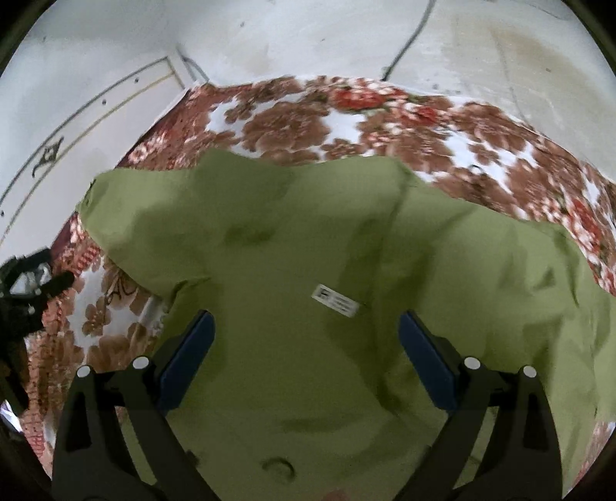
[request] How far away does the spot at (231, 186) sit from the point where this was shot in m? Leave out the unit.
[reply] 0.360
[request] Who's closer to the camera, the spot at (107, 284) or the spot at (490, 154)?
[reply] spot at (107, 284)
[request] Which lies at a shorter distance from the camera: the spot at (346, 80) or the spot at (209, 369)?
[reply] spot at (209, 369)
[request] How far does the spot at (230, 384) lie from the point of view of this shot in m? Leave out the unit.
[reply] 0.207
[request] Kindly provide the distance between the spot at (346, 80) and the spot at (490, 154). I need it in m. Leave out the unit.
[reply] 0.414
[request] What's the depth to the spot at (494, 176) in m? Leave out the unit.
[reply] 0.348
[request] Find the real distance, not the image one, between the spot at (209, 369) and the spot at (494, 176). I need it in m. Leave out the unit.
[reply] 0.569
